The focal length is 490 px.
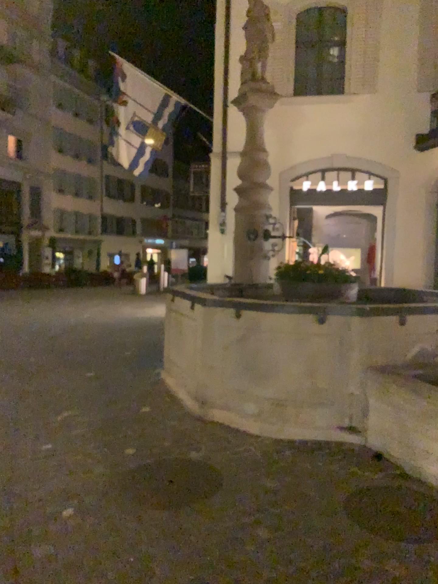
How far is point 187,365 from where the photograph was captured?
4676mm

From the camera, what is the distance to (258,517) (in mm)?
2855

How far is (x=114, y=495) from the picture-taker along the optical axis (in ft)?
10.3

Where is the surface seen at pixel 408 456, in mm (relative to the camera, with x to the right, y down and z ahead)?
(1327, 1190, 3422)

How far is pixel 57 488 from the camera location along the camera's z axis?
10.7ft

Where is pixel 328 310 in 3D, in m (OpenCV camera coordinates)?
(0.90, 0.20, 4.00)

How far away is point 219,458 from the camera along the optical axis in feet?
11.9

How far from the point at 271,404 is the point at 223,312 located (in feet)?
2.95

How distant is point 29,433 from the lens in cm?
415

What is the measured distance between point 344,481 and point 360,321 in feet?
4.15

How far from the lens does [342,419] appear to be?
158 inches

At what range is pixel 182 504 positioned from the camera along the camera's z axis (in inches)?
119

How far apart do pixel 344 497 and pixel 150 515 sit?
120cm

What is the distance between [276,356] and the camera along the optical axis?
4.11 meters

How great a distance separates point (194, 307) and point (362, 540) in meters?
2.54

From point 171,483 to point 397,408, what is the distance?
5.46 feet

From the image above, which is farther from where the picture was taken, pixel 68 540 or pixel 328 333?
pixel 328 333

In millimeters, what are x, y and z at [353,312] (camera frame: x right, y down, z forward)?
(1099, 219, 3980)

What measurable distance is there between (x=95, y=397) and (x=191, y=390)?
1.03 metres
